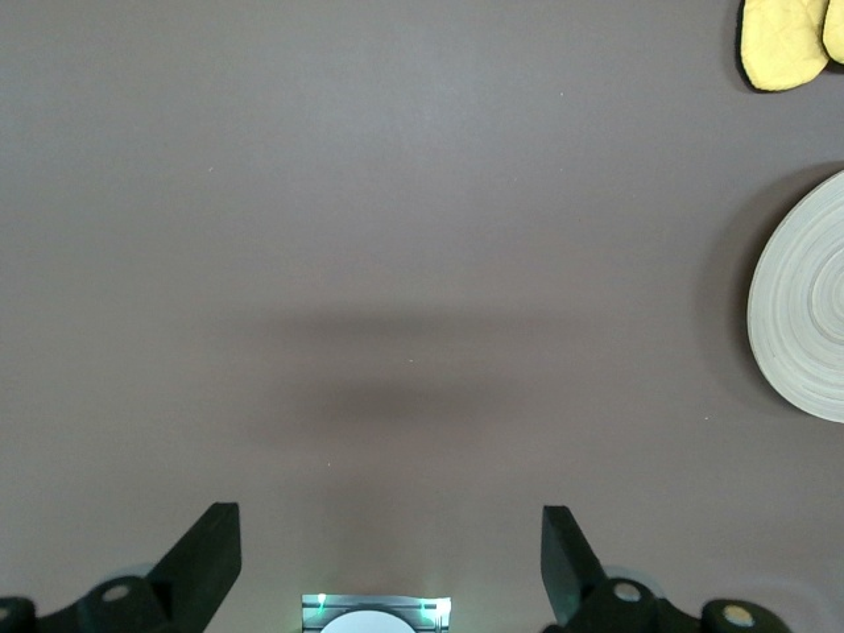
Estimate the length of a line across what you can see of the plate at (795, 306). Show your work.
True size ~ 23.0 cm
Edges: (795, 206), (795, 405)
Size in the image = 405 - 206 = 199 px
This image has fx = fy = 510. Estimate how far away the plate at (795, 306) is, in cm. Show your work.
Depth = focal length * true size / size in the image = 510 * 23.0 / 199 = 58.9 cm
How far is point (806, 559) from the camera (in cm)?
66.5
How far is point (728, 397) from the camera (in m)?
0.608
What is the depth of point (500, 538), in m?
0.647
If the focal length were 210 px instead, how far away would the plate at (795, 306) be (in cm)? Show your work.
Depth = focal length * true size / size in the image = 210 * 23.0 / 199 = 24.3 cm
